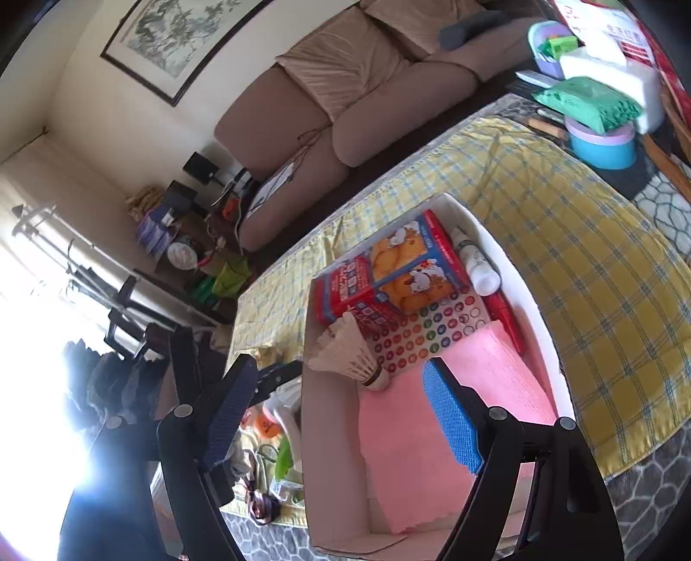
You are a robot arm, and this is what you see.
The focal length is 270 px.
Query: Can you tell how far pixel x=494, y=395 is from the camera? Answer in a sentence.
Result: Pixel x=494, y=395 has a depth from the camera of 163 millimetres.
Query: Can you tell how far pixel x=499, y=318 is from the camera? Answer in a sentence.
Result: Pixel x=499, y=318 has a depth from the camera of 200 millimetres.
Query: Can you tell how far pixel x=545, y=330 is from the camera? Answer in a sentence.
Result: Pixel x=545, y=330 has a depth from the camera of 123 millimetres.
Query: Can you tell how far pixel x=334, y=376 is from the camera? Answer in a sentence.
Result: Pixel x=334, y=376 has a depth from the camera of 279 millimetres.
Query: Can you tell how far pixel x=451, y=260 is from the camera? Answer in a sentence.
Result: Pixel x=451, y=260 has a depth from the camera of 221 millimetres.
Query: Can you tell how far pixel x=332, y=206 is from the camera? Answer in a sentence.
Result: Pixel x=332, y=206 has a depth from the camera of 1044 millimetres.
